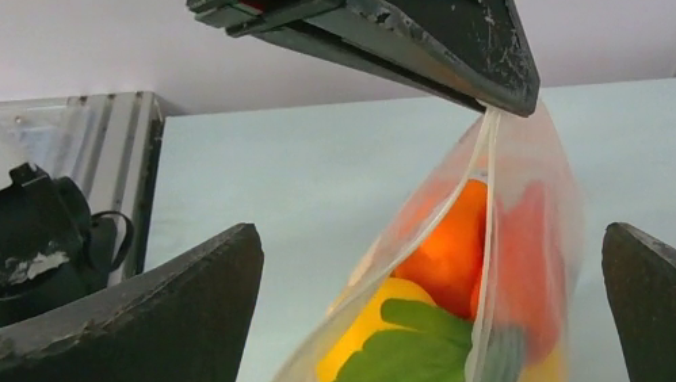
Prompt: Give me the range from the camera to the spot at (125, 67). No need to be exact. Answer in a sentence.
Response: From the viewpoint of this photo, the spot at (125, 67) is 27 in away.

Prompt: distance camera the spot at (44, 351)
No need to be exact. Answer in a sentence.
Response: The spot at (44, 351) sits 3 in from the camera.

Prompt: How far away does the spot at (18, 46) sit from the point where this was shot? No need to be exact. Answer in a sentence.
Response: The camera is separated from the spot at (18, 46) by 26 in.

Prompt: Find the depth of the spot at (193, 352). No need to be exact. Answer in a sentence.
Response: The range from the camera to the spot at (193, 352) is 5 in.

Prompt: Is the spot at (291, 354) more than 40 in from where the picture was taken?
Response: No.

Prompt: If I'm looking through this camera, how far away is the spot at (589, 83)? No need to be exact. Answer in a sentence.
Response: The spot at (589, 83) has a depth from the camera of 31 in.

Prompt: The spot at (193, 111) is how far from the camera? No need to be exact. Answer in a sentence.
Response: The distance from the camera to the spot at (193, 111) is 29 in.

